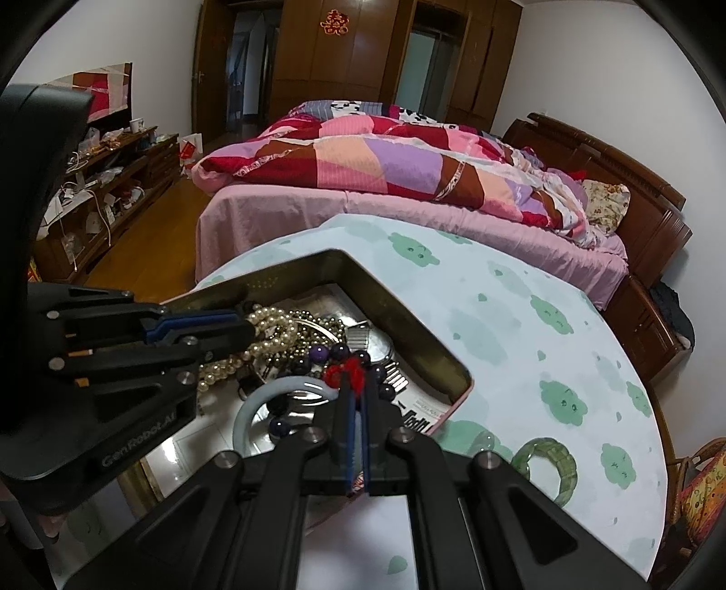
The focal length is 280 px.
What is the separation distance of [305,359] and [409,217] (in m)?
0.697

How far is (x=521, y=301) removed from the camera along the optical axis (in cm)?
28.3

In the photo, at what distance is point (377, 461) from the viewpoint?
7.1 centimetres

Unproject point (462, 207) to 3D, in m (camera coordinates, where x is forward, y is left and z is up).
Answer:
(0.822, -0.354, 0.335)

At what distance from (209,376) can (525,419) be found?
9.25 inches

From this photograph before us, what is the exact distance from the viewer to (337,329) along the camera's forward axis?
213 mm

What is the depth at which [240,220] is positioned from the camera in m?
0.720

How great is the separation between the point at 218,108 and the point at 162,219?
2.432 m

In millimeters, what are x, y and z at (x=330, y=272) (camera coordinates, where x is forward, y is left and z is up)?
(232, 20, 31)

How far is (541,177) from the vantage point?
1.089 metres

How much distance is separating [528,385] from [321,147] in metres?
0.814

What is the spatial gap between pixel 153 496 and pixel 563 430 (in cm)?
30.5

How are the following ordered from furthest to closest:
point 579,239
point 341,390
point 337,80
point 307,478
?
point 337,80 > point 579,239 > point 341,390 > point 307,478

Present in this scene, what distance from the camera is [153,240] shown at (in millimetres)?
1211

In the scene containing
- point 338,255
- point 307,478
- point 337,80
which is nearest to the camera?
point 307,478

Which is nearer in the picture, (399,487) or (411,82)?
(399,487)

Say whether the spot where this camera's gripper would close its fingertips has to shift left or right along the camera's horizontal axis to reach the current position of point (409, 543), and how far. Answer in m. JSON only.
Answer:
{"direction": "right", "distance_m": 0.031}

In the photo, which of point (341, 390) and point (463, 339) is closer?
point (341, 390)

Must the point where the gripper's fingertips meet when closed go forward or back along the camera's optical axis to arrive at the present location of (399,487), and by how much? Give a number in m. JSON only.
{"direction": "back", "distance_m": 0.064}

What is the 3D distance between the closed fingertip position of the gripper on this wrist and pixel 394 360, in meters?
0.080

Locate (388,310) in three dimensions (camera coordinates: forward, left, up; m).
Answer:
(0.200, -0.025, 0.000)

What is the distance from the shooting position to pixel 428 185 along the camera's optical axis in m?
0.775

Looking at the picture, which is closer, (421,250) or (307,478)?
(307,478)

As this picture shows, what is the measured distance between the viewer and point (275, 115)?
8.014ft

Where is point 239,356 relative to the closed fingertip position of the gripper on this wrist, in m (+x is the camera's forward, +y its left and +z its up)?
(0.022, 0.068, 0.009)

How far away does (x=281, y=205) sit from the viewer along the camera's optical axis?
2.324ft
